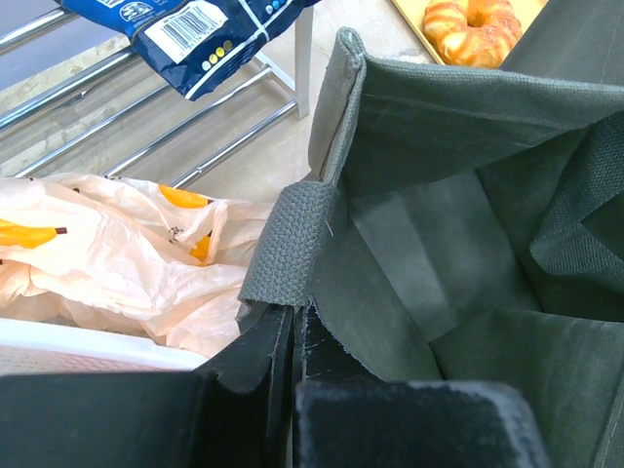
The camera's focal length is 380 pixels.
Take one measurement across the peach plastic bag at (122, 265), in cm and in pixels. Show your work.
True size ≈ 11.2 cm
Edge pixels: (110, 330), (138, 181)
Apparent size = √((138 - 110)² + (330 - 181)²) = 152 px
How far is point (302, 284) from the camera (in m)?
0.112
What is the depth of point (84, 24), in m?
0.495
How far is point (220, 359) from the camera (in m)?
0.083
